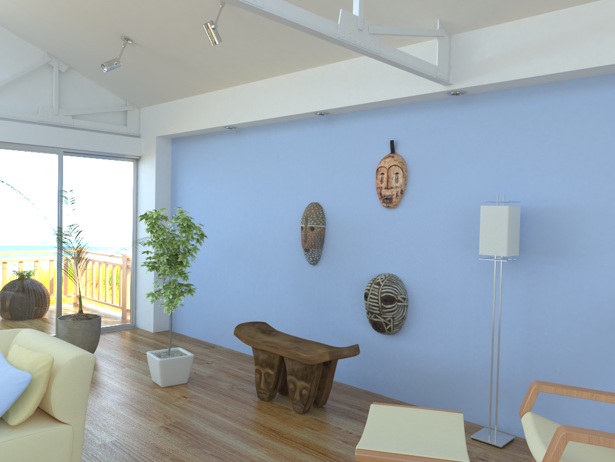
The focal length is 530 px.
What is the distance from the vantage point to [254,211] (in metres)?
5.10

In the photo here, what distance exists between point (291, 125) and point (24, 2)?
2512 millimetres

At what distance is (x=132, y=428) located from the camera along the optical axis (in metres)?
3.36

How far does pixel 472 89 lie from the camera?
345 centimetres

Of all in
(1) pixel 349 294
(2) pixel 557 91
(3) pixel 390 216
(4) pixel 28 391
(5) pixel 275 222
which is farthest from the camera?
(5) pixel 275 222

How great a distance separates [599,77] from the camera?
3.04 meters

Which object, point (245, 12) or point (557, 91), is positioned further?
point (245, 12)

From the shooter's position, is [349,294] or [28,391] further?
[349,294]

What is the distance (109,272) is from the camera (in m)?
6.05

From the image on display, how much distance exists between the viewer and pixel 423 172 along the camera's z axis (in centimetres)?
383

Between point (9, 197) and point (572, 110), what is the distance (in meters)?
4.96

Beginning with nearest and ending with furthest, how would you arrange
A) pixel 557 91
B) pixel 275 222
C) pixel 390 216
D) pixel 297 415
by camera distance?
pixel 557 91
pixel 297 415
pixel 390 216
pixel 275 222

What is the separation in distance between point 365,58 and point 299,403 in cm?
251

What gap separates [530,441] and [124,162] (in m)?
5.20

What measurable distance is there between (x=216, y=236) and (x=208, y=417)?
2.31 metres

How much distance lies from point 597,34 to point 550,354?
184 cm

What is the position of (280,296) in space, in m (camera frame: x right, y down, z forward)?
(-0.24, 0.59, 4.86)

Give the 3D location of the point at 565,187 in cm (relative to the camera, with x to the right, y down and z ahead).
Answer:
(153, -26, 317)

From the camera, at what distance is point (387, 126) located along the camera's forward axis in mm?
4038

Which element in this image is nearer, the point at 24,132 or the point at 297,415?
the point at 297,415

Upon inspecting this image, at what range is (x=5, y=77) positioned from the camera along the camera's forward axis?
17.0ft

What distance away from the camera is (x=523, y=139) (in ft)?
10.9

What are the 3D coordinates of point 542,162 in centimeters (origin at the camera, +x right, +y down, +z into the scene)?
(144, -42, 325)
